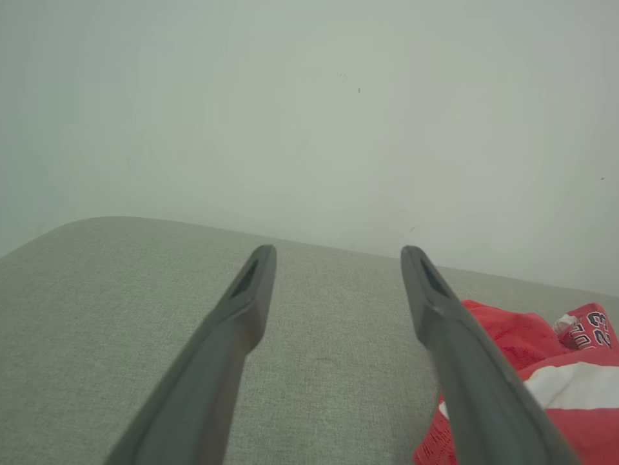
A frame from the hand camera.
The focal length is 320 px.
In this image, the depth of point (320,99) is roughly 59.7cm.
The estimated depth of point (534,144) from the camera is 61.8cm.
Checking point (508,148) against point (251,367), the farther from the camera turns out to be point (508,148).
Point (48,57) lies at roughly 56.7cm from the camera.
Point (526,125) sits 60.4cm from the camera.
Point (365,62) has a depth from the camera of 57.3cm.
Going straight from point (508,148) to point (320,99) covers 39.8cm.
